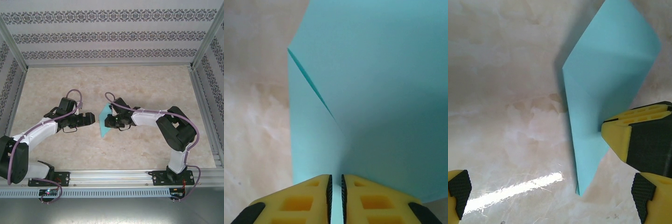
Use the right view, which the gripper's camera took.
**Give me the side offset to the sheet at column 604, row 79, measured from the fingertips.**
5.7 centimetres right

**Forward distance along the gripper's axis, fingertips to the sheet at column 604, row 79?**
12.5 centimetres

